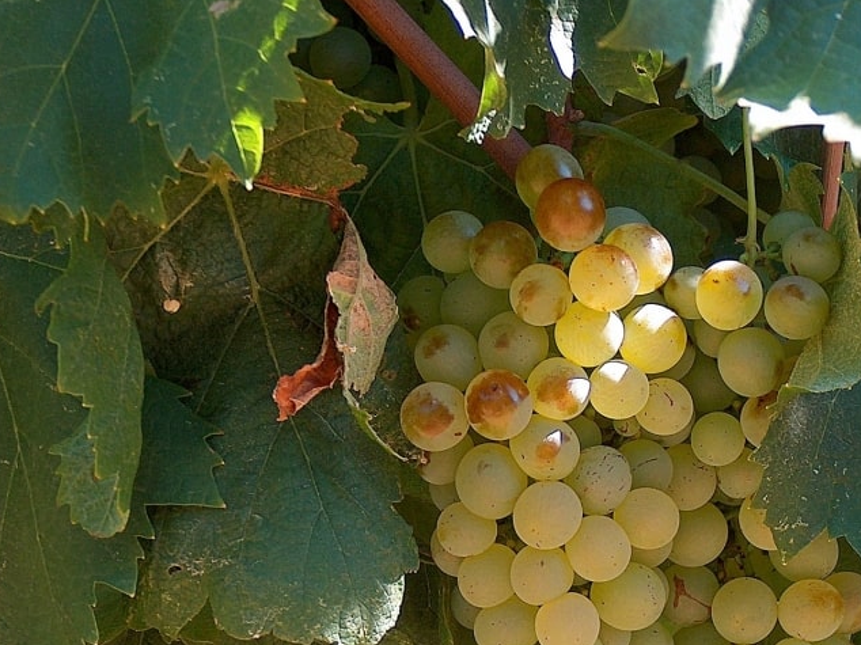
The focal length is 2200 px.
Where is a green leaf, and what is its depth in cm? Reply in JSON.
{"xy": [270, 470], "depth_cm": 56.7}
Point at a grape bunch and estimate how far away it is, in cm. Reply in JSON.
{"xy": [617, 501], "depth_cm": 59.3}
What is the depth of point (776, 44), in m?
0.51
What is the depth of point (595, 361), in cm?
57.7
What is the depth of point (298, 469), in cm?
56.9
